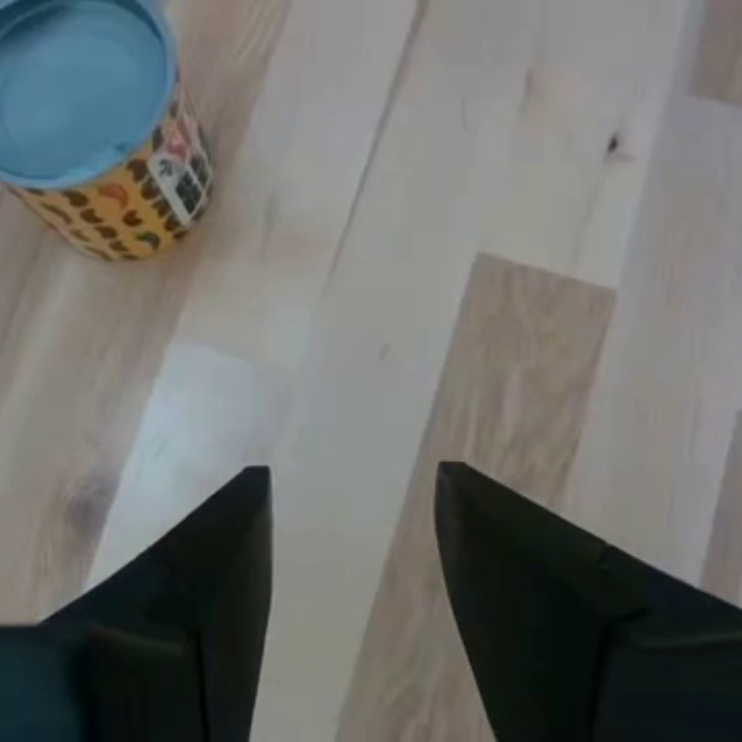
Prompt: Need depth of the can at (71, 122) from the camera. Reply in plain English.
Response: Its depth is about 0.182 m.

Prompt: Operator check: the can at (71, 122) left or right of TCP? Reply in plain English.
Response: Left!

